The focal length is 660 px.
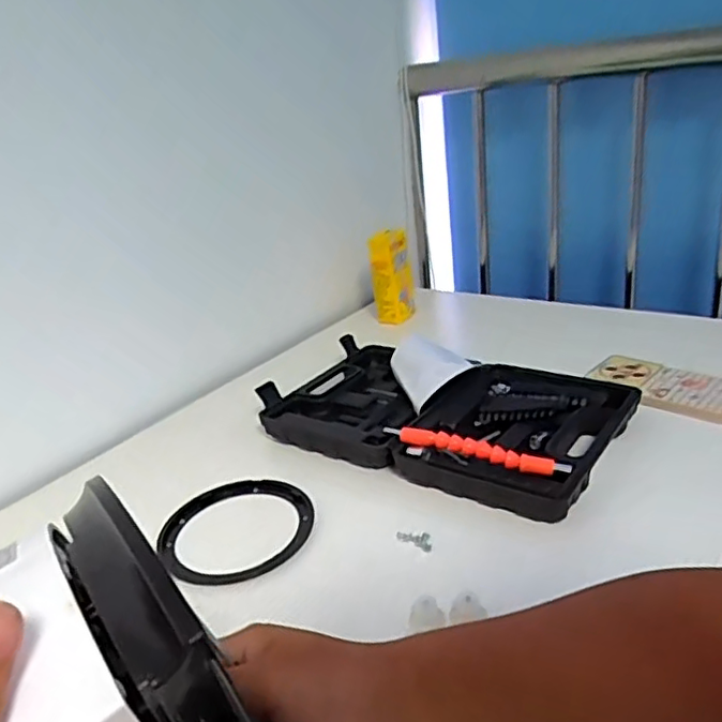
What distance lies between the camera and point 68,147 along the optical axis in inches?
41.67

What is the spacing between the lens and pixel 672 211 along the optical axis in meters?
1.004

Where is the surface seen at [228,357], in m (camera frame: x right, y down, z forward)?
(-0.242, -0.007, 1.206)

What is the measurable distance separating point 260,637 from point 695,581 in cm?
24.1

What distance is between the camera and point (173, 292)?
1.125 meters

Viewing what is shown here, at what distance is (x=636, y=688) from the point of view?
327 millimetres

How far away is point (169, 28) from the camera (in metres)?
1.017

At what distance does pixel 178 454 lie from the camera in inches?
29.21

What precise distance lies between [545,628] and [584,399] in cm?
35.8

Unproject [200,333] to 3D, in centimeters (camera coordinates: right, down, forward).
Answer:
(-28.5, -4.9, 117.2)

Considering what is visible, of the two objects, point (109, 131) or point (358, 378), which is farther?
point (109, 131)

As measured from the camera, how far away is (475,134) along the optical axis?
111.7 centimetres

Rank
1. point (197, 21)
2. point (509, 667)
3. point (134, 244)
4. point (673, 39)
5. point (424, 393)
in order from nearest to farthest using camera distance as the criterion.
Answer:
point (509, 667)
point (424, 393)
point (673, 39)
point (197, 21)
point (134, 244)

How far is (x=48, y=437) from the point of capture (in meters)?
1.093

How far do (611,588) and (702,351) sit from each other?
0.668m

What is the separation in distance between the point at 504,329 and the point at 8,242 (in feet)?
2.663

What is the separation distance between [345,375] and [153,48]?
1.992 feet

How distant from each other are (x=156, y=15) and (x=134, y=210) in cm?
29.5

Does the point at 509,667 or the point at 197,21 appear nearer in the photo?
the point at 509,667

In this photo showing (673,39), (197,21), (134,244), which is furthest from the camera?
(134,244)

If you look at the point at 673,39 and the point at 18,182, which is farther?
the point at 18,182

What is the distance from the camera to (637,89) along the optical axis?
0.958 m

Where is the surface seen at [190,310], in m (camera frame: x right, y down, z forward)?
(-0.296, -0.088, 1.142)
